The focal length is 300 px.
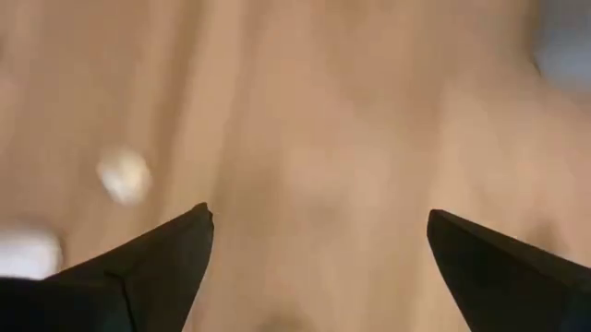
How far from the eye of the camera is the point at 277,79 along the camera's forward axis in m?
0.268

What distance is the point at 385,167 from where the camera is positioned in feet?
0.895

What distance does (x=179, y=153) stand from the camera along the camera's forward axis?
0.844 ft

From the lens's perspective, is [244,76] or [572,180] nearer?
[244,76]

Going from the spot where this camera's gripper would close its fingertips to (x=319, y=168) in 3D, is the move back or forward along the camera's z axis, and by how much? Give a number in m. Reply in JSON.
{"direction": "forward", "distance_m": 0.158}

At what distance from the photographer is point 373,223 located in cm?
26.9

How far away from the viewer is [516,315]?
2.79 inches

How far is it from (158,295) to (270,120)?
20.9 cm

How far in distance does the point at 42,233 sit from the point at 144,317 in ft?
0.800

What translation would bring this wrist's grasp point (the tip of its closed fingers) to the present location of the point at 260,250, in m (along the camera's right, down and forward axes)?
(-0.042, 0.052, 0.150)

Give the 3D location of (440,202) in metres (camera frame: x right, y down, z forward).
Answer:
(0.132, 0.031, 0.276)

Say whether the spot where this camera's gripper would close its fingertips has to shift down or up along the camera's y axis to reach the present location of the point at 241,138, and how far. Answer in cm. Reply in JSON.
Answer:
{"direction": "up", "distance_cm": 4.5}

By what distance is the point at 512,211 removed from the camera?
0.923ft

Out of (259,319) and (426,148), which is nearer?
(259,319)

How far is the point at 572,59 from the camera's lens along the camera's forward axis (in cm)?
26.2

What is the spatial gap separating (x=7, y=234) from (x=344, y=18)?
0.327 m

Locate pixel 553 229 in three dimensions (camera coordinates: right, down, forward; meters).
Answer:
(0.245, 0.058, 0.284)

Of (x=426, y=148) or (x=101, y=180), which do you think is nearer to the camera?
(x=101, y=180)

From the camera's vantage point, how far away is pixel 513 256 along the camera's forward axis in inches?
2.82

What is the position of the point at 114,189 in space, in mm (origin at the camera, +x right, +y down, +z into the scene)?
(-147, 17, 237)

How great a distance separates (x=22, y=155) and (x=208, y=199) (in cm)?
15.6

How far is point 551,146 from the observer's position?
0.947ft

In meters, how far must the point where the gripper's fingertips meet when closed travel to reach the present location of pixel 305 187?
0.156

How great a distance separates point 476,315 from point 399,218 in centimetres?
19.3

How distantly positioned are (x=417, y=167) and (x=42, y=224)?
0.327m
